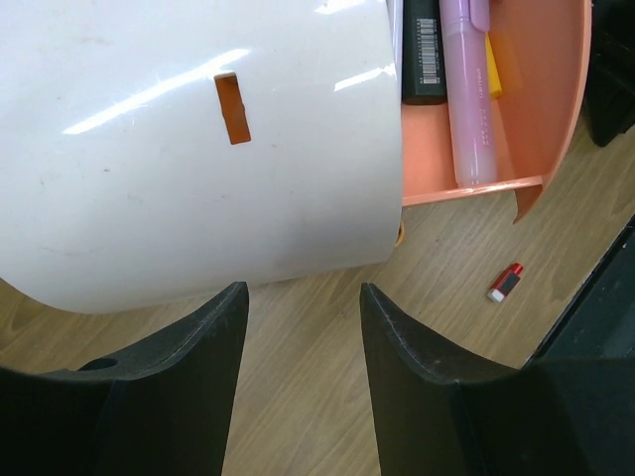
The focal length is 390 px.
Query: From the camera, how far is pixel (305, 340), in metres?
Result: 0.360 metres
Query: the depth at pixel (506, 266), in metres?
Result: 0.372 metres
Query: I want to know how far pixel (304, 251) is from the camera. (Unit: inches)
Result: 6.9 inches
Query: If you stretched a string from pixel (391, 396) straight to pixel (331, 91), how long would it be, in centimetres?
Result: 9.6 centimetres
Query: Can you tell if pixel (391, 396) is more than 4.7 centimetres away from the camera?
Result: yes
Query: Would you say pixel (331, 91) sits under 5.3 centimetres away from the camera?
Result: no
